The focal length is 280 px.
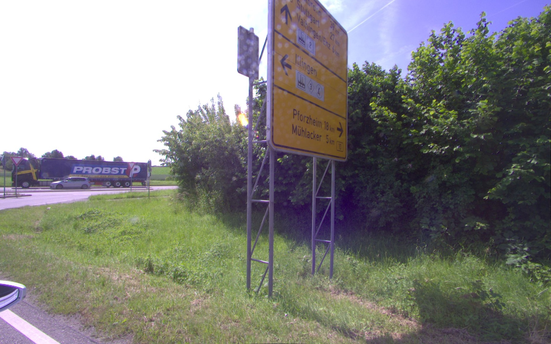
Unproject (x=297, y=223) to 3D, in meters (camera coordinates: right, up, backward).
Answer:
(0.66, -1.37, -8.63)

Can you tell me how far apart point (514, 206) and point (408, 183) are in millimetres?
2211

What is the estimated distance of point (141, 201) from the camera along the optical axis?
734 inches

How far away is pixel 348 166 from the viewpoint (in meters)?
8.24

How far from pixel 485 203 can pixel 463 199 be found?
2.71ft

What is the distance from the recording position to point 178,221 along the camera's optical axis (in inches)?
396

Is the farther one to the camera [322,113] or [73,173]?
[73,173]

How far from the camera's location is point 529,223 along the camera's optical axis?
5.84m

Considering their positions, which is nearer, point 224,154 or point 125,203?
point 224,154

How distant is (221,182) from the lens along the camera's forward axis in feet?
36.7

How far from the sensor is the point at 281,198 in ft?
28.4

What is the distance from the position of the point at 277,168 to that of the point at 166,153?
9.23 m

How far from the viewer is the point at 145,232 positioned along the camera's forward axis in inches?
352

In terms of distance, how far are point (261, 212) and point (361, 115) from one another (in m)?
4.90

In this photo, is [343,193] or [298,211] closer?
[343,193]

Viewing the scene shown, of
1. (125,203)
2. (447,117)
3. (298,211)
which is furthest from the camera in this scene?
(125,203)

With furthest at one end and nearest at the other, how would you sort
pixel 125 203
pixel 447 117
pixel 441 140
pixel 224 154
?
pixel 125 203 → pixel 224 154 → pixel 441 140 → pixel 447 117

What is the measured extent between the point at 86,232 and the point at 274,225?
649 centimetres

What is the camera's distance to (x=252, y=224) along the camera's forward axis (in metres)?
9.28

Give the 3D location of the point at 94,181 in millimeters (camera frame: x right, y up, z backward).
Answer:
(-27442, -547, -42580)

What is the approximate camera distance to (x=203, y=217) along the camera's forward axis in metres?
11.0

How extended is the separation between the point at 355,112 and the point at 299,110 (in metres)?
3.90

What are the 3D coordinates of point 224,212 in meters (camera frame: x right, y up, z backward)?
(-2.03, -1.35, -11.24)
